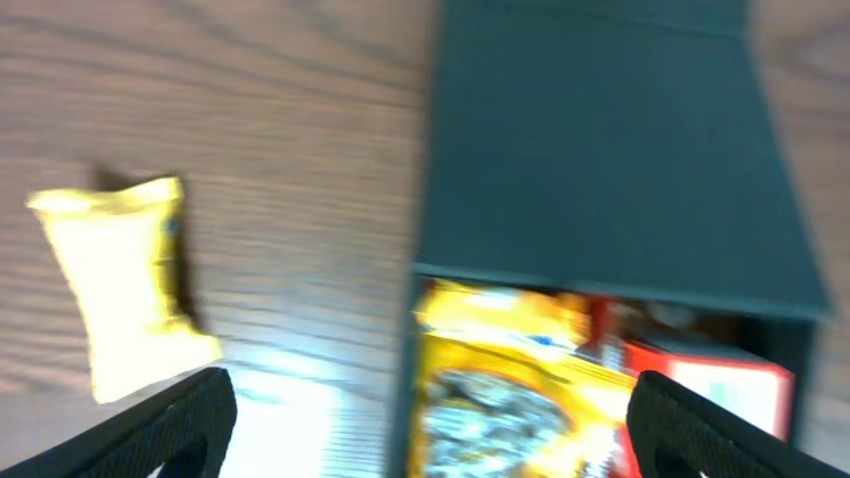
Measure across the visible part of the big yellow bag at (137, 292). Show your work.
Actual size ≈ 11.4 cm
Edges: (103, 192), (166, 377)
Apparent size = √((166 - 103)² + (377 - 192)²) = 195 px
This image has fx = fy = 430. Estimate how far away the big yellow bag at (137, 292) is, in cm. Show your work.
Distance = focal length × actual size / apparent size = 430 × 11.4 / 195 = 25.1 cm
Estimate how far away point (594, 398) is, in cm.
20.0
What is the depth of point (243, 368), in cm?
26.8
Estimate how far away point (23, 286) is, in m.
0.261
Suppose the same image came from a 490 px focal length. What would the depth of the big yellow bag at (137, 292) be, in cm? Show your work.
Distance = focal length × actual size / apparent size = 490 × 11.4 / 195 = 28.6 cm
